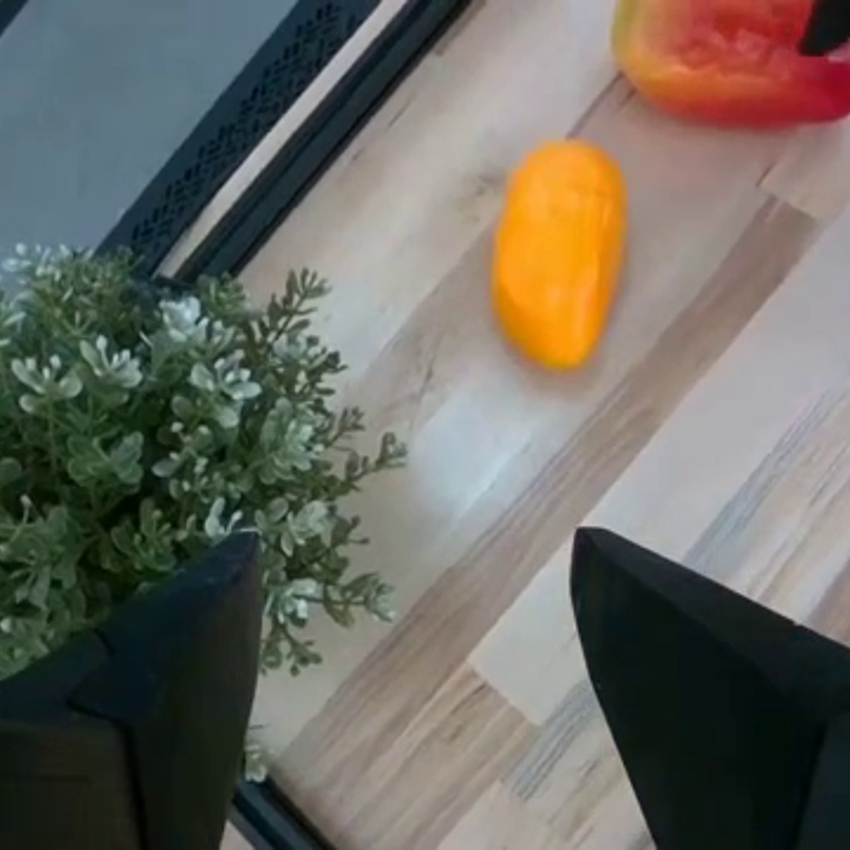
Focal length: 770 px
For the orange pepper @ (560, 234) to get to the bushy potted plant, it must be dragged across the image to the left.
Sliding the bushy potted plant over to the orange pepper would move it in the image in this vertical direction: up.
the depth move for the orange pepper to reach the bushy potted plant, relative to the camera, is closer
